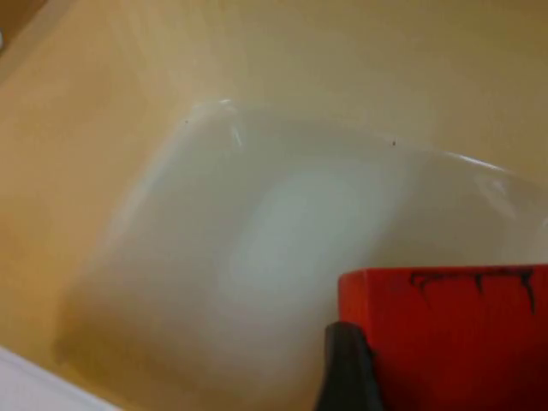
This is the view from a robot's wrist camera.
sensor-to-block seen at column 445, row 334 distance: 10.2cm
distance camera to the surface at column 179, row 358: 29.7cm
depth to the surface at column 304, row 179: 34.8cm
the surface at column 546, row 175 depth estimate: 31.3cm
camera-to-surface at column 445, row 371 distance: 9.9cm
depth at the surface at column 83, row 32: 27.1cm
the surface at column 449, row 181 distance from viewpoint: 33.0cm
